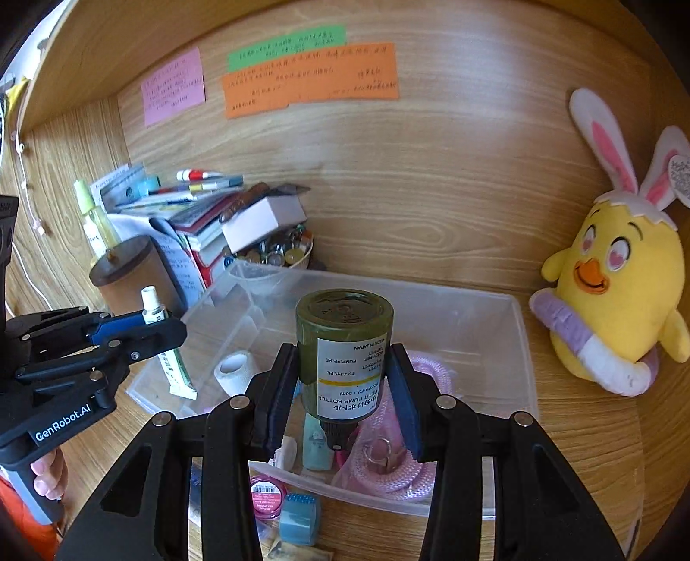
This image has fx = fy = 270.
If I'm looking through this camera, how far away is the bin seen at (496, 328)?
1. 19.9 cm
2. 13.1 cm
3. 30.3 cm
1

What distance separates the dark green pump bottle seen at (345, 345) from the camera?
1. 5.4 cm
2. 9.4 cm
2

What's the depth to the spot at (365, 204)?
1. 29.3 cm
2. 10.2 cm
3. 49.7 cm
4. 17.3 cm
1

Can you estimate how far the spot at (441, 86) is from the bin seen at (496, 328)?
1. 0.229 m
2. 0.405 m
1

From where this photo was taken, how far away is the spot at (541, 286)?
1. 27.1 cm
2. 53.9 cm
1

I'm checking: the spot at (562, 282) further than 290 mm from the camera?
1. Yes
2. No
2

